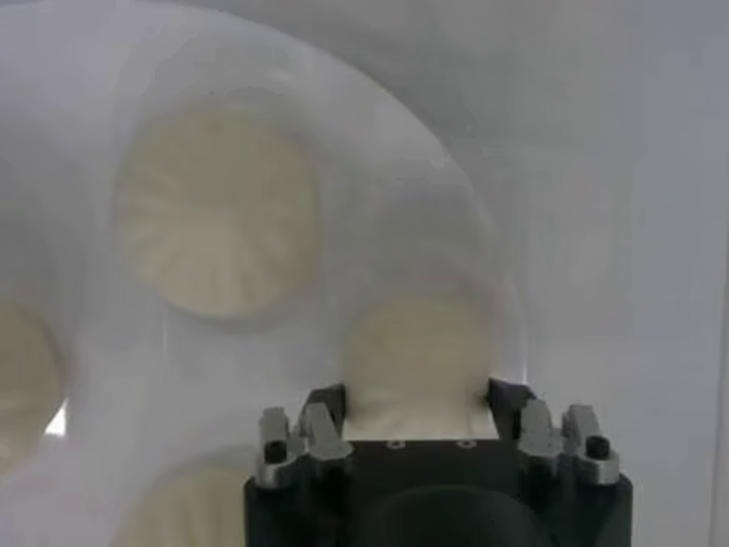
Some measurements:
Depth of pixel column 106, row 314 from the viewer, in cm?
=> 23.4
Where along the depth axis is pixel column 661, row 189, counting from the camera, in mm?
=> 290
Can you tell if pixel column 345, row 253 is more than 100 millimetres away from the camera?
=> yep
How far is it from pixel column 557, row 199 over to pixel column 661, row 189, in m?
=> 0.079
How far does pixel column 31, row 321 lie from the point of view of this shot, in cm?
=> 23.2
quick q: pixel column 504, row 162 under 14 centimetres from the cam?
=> nope
